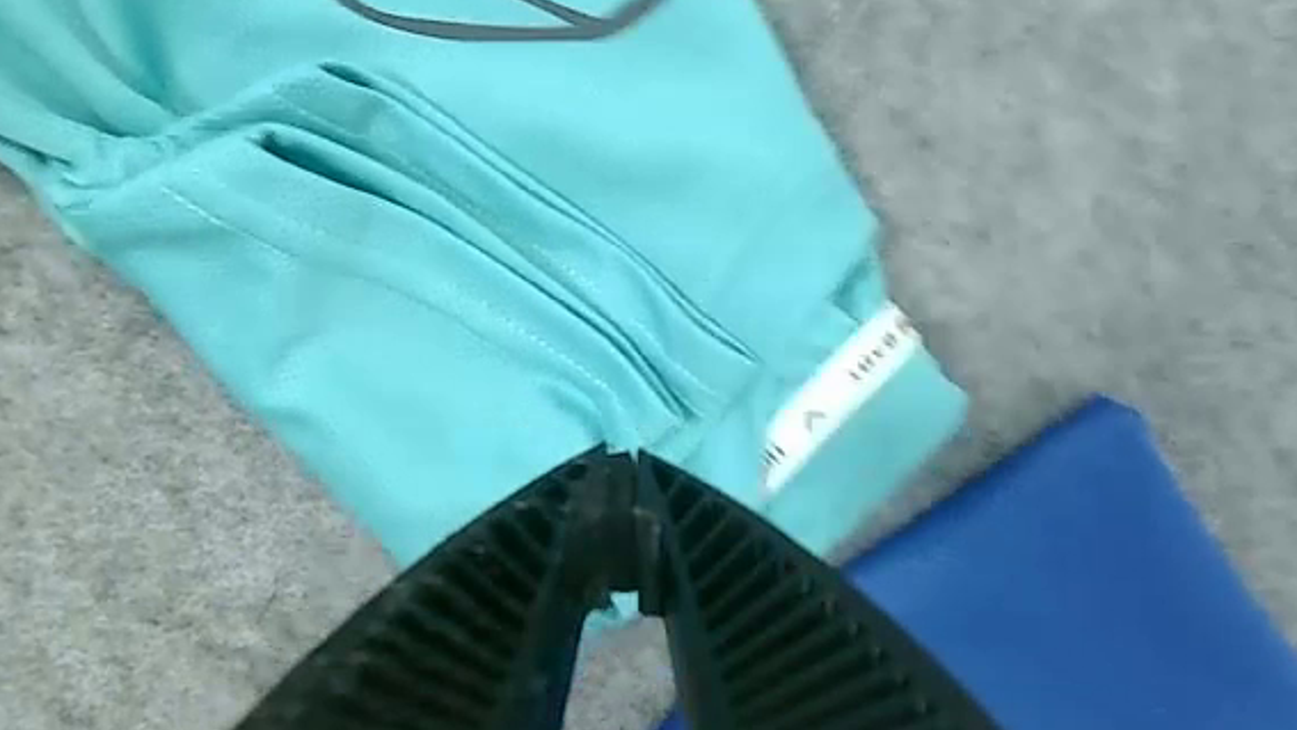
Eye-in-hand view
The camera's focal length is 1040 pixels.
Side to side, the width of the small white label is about 11 mm.
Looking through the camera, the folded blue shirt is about 258 mm away.
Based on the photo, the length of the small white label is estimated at 42 mm.
